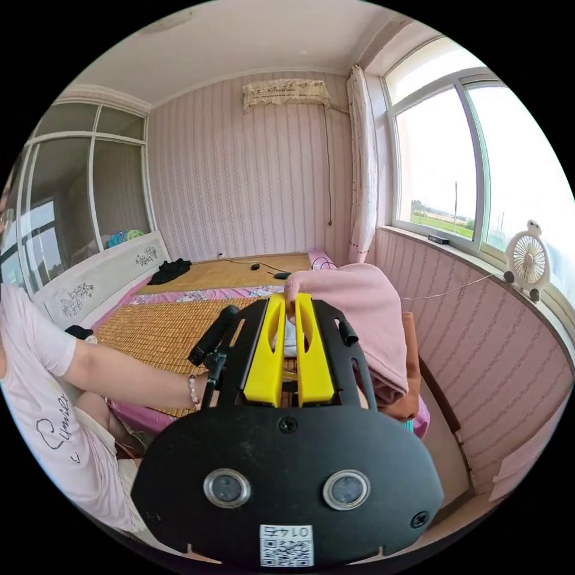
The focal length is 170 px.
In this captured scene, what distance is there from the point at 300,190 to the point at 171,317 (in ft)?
5.168

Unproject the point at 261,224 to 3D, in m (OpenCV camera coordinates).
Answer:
(-0.297, -0.722, 1.689)

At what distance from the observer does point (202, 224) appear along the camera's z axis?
166.1 cm

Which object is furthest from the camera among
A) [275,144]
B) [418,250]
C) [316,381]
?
[275,144]

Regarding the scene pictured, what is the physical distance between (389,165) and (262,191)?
1.264 m

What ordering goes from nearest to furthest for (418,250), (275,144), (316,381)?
(316,381), (418,250), (275,144)

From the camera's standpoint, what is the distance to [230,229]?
1.712 metres

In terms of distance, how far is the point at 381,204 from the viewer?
129.2cm

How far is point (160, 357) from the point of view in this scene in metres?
0.589

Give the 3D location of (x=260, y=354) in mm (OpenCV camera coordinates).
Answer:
(-13, 29, 73)

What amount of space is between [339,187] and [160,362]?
195.4 centimetres

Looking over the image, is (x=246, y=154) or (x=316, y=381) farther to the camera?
(x=246, y=154)

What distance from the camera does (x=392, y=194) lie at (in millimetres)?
1242

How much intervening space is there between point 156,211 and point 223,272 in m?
1.294

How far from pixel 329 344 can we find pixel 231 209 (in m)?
1.886

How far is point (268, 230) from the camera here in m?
1.723

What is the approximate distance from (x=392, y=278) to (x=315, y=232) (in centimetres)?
91.7

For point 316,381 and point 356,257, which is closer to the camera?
point 316,381

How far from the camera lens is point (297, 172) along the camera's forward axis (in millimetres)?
1412

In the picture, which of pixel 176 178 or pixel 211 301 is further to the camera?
pixel 176 178

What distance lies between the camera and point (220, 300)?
1019 mm

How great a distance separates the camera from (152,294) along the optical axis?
1160mm

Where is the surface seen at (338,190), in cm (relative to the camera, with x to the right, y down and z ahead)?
(49.5, -103.2, 147.7)
